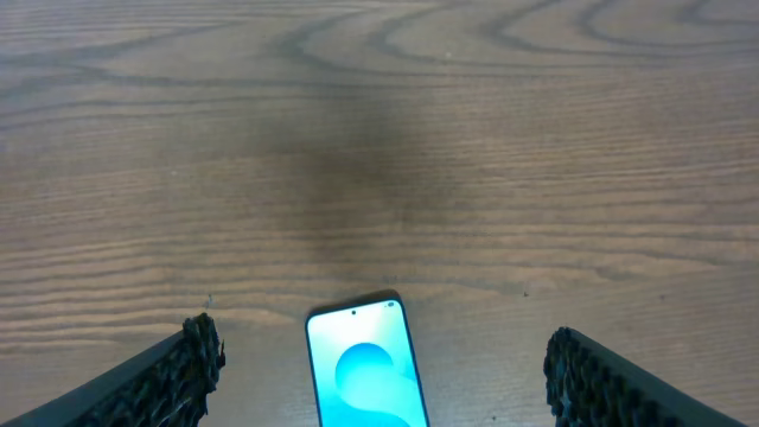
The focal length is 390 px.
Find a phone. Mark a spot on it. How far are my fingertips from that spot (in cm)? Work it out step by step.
Where the fingertips would meet: at (378, 350), depth ≈ 9.5 cm
Phone: at (368, 383), depth ≈ 27.2 cm
Forward = object depth − fingertip depth = 27.2 − 9.5 = 17.7 cm
Right of the fingertips ≈ -0.9 cm
Down from the fingertips ≈ 8.7 cm
Total distance = √(forward² + right² + down²) = √(17.7² + (-0.9)² + 8.7²) = 19.7 cm
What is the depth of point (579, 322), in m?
0.294
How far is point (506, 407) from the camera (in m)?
0.277
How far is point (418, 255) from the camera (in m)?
0.307
